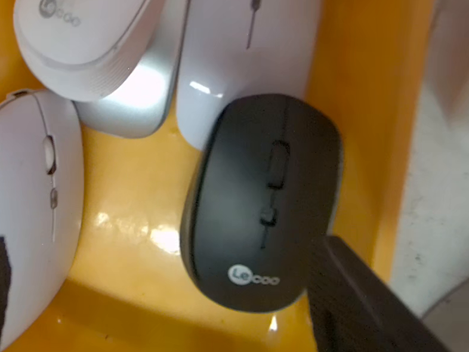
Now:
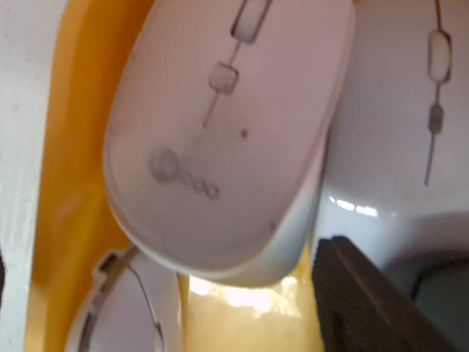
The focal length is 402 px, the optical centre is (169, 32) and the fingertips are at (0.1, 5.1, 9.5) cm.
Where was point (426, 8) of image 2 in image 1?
out of view
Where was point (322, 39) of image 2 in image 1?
out of view
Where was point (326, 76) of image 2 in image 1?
out of view
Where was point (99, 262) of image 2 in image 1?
[12, 93]
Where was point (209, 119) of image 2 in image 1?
out of view
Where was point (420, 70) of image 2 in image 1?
out of view
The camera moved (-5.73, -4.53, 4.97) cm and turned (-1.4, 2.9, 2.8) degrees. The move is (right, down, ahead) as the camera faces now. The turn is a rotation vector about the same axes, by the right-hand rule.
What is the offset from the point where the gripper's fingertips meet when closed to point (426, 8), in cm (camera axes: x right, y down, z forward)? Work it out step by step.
In image 1: out of view, so can't triangulate
Depth ~ 12.5 cm
Right of the camera = (x - centre x) * depth / focal length = (426 - 169) * 12.5 / 402 = 8.0 cm
Down from the camera = (y - centre y) * depth / focal length = (8 - 32) * 12.5 / 402 = -0.7 cm
From the fingertips = (right, down, depth) - fingertips = (8.0, -0.7, 12.5) - (0.1, 5.1, 9.5) = (7.9, -5.8, 3.0) cm
Is that point where the fingertips would close? no
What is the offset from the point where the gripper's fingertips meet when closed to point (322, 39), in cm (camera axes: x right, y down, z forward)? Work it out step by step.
In image 1: out of view, so can't triangulate
Depth ~ 11.3 cm
Right of the camera = (x - centre x) * depth / focal length = (322 - 169) * 11.3 / 402 = 4.3 cm
Down from the camera = (y - centre y) * depth / focal length = (39 - 32) * 11.3 / 402 = 0.2 cm
From the fingertips = (right, down, depth) - fingertips = (4.3, 0.2, 11.3) - (0.1, 5.1, 9.5) = (4.2, -4.9, 1.8) cm
Is that point where the fingertips would close? no
